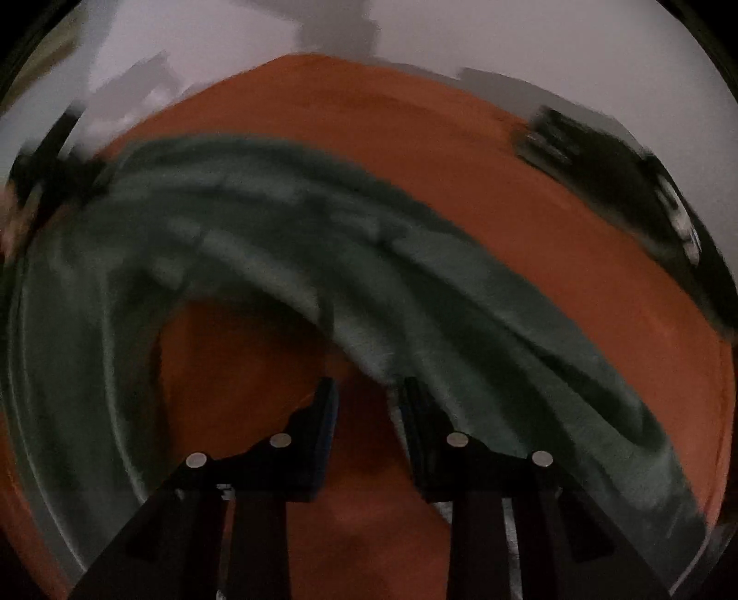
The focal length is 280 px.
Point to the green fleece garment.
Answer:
[323,240]

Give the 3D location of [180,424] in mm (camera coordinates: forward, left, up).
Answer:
(120, 101, -60)

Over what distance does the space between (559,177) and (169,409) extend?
1.571 ft

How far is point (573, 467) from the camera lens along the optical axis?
115 mm

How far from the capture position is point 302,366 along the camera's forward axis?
0.479ft

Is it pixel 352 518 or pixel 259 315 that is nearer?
pixel 352 518

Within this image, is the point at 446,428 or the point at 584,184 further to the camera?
the point at 584,184

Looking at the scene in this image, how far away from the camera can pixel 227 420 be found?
0.127 metres

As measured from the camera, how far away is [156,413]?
0.387ft

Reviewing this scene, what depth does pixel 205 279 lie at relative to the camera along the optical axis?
5.87 inches

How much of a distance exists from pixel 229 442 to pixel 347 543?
7.8 cm

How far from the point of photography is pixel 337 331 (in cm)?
13.8

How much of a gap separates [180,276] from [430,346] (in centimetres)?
15.2

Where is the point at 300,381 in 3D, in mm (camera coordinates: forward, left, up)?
(142, 36, -36)

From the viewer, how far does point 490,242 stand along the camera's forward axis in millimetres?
211

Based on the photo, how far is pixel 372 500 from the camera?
0.388 feet

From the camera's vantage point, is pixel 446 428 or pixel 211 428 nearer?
pixel 446 428

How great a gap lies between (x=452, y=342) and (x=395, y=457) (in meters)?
0.067
